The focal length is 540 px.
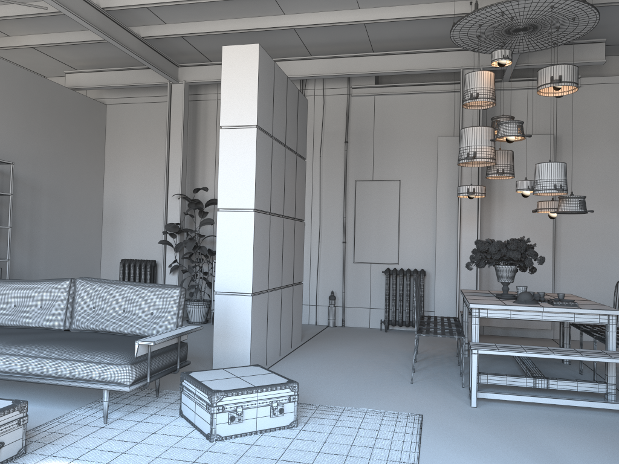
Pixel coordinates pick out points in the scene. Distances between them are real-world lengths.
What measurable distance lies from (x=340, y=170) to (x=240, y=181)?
3.69m

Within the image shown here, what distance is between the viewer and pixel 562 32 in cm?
583

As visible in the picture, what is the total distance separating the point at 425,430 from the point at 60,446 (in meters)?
2.38

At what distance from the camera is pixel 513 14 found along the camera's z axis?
543 cm

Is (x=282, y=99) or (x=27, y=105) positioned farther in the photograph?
(x=27, y=105)

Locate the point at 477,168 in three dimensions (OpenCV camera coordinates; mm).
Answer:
(2393, -907, 7621)

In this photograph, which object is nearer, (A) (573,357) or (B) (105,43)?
(A) (573,357)

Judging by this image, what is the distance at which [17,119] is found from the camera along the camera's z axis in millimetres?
7689

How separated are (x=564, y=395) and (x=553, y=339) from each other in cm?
331

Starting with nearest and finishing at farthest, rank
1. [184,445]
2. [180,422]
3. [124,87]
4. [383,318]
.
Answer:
[184,445]
[180,422]
[383,318]
[124,87]

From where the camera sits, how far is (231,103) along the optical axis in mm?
5303

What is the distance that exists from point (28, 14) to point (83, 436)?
5790 millimetres

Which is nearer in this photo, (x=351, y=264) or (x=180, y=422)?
(x=180, y=422)

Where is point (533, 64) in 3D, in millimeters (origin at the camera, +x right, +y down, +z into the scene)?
(3106, -2318, 7434)

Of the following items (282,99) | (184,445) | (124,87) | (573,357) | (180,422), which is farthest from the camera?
(124,87)

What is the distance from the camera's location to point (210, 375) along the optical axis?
153 inches

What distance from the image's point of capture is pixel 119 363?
11.9 ft

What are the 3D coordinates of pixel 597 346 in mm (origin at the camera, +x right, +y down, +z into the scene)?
(3946, 1569, 7344)

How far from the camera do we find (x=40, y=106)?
26.7 feet

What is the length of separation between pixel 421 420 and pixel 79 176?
7.31 m

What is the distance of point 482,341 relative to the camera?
295 inches

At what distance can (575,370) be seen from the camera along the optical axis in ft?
19.1

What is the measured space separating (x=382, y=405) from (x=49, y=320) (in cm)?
287
